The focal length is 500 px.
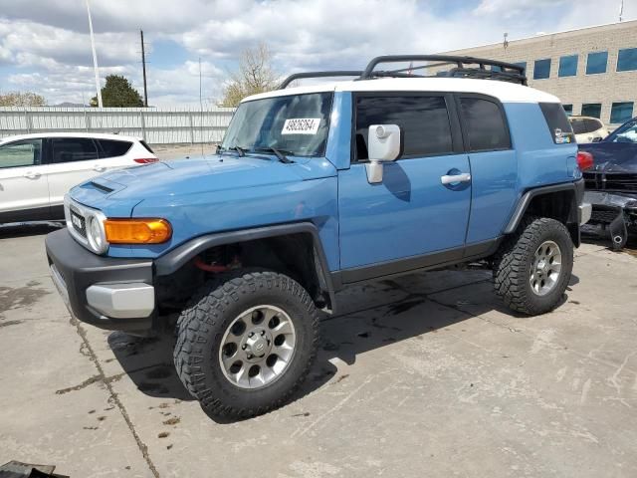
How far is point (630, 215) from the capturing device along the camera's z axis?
20.9 ft

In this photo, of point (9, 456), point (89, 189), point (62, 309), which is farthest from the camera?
point (62, 309)

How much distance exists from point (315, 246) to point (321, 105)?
94cm

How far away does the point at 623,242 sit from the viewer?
641 centimetres

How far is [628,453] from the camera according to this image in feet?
8.48

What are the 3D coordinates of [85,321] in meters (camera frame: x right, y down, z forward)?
(-1.26, 0.44, 2.71)

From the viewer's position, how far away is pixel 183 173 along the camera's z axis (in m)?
3.04

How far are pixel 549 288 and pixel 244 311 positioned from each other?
297cm

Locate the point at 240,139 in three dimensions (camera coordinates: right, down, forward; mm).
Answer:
(-612, -776, 3938)

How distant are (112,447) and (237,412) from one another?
674 millimetres

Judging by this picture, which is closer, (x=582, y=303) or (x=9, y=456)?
(x=9, y=456)

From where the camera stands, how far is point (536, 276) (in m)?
4.38

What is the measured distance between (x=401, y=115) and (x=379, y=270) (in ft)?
3.56

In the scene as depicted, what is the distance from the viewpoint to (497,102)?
4020 millimetres

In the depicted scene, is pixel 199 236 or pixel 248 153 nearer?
pixel 199 236

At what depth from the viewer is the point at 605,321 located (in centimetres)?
435

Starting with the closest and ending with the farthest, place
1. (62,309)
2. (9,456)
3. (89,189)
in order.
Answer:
(9,456) → (89,189) → (62,309)

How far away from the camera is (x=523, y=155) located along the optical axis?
4.06 meters

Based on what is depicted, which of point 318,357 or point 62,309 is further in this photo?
point 62,309

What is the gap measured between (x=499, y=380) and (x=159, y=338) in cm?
261

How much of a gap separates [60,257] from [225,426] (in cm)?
136

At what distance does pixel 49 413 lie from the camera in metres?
3.02

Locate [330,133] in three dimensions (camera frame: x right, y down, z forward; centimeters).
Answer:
(8, -66, 314)
